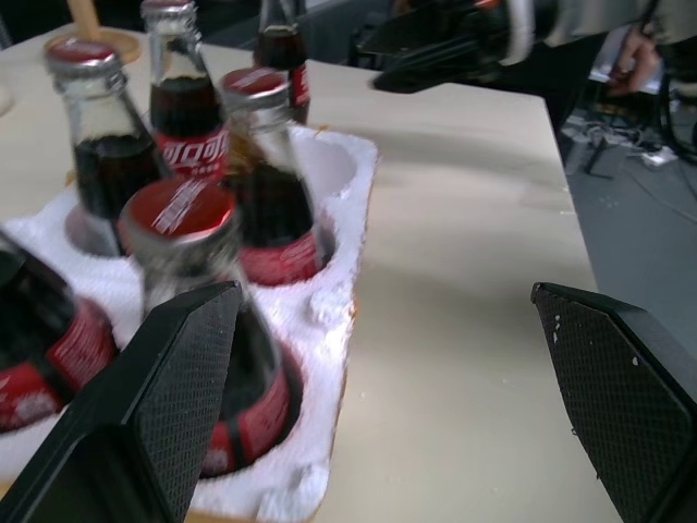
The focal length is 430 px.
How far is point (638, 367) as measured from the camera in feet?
0.213

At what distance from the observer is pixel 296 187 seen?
0.669 ft

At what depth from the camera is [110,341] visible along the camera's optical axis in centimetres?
18.5

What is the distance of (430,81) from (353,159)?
0.237 feet

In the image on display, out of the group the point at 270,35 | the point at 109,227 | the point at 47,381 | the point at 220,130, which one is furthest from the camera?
the point at 270,35

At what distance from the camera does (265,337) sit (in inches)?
5.90

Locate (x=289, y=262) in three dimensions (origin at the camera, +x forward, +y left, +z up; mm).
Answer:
(215, 29, 1)

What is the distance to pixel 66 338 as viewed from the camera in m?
0.159

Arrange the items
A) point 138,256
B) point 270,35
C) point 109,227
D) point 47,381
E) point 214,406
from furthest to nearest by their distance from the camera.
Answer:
point 270,35
point 109,227
point 47,381
point 138,256
point 214,406

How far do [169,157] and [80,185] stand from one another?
0.074 metres

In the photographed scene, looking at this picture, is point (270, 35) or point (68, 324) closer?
point (68, 324)

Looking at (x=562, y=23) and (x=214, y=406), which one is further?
(x=562, y=23)

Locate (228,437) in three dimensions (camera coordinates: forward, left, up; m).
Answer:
(0.147, 0.041, -0.060)

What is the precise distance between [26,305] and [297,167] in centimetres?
12.0

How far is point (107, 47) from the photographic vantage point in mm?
185

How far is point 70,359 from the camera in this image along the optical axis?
0.161m

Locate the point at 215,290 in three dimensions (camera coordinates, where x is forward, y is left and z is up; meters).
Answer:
(0.097, 0.030, -0.006)

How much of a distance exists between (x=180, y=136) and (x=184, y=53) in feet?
0.157

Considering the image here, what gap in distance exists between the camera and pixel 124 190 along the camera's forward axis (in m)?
0.208

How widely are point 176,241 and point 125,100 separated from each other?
0.428 ft

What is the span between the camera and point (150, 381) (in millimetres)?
60

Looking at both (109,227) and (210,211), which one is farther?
(109,227)
